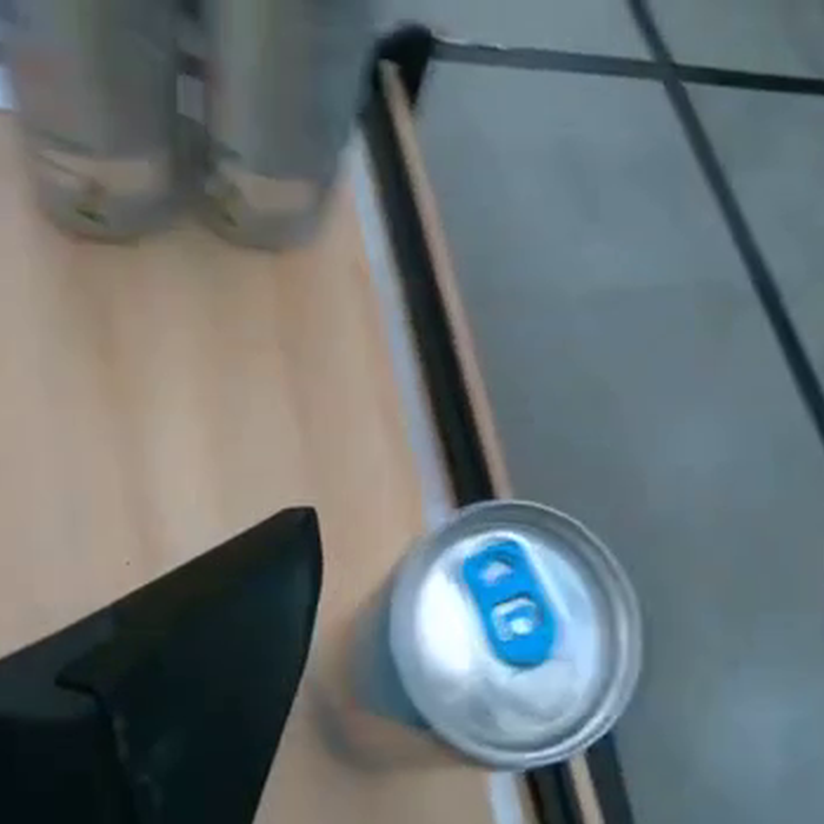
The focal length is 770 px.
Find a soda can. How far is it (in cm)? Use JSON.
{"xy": [85, 48], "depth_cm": 21.5}
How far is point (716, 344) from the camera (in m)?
1.747
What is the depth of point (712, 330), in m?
1.766
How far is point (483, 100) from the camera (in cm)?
182.2
